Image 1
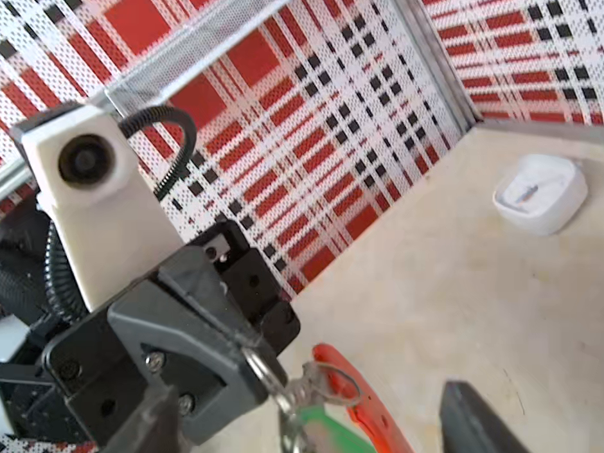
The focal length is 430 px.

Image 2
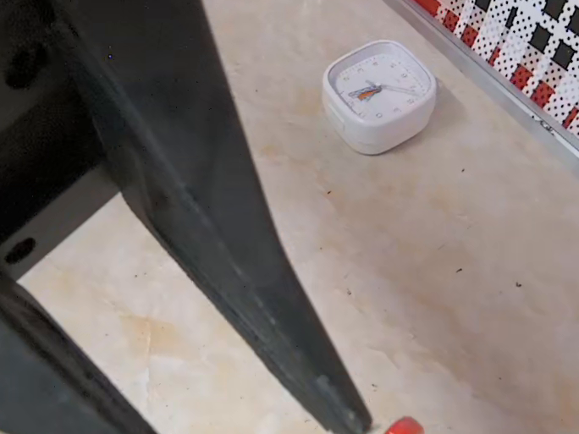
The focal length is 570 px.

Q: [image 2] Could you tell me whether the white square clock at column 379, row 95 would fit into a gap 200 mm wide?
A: yes
